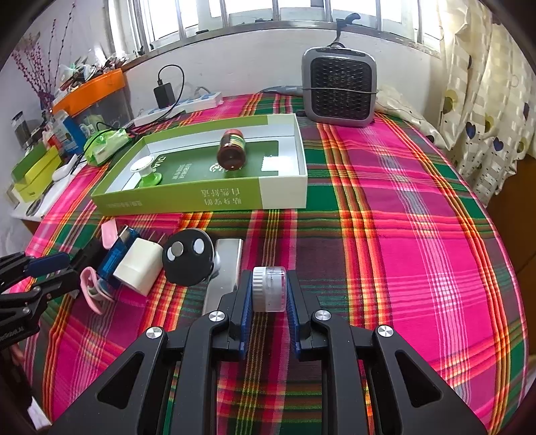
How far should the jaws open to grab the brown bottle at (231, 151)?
1.1 inches
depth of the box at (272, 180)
6.1 inches
